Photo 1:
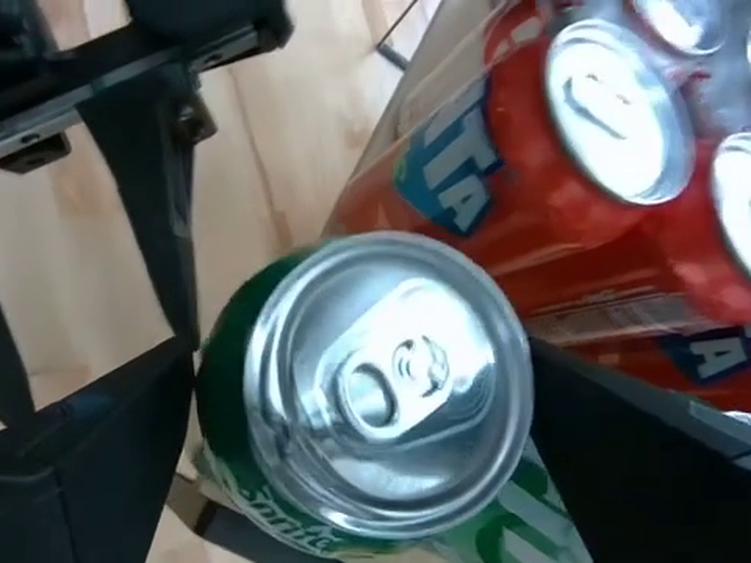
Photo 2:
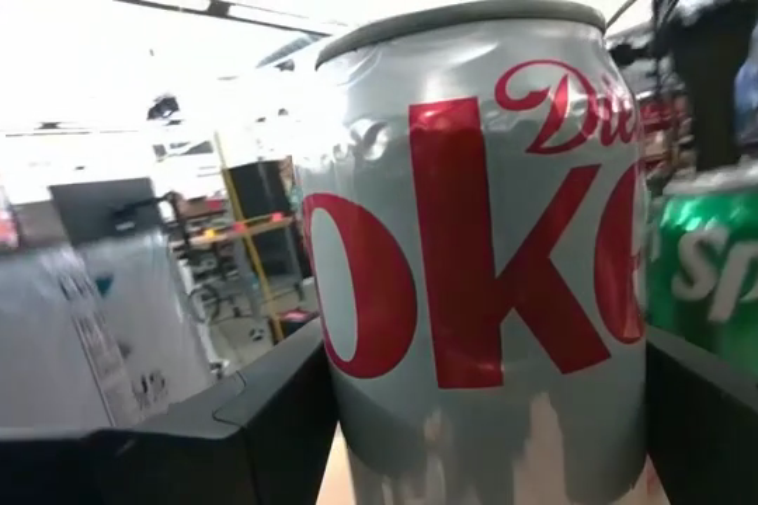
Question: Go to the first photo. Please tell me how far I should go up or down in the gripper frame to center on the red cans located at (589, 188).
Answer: 3.1 cm up.

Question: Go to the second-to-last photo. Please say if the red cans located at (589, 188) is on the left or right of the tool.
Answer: Right.

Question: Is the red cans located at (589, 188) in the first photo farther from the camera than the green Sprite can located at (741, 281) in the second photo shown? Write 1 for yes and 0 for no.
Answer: 0

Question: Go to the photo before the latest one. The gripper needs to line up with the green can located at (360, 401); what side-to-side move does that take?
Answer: 0.4 cm to the left.

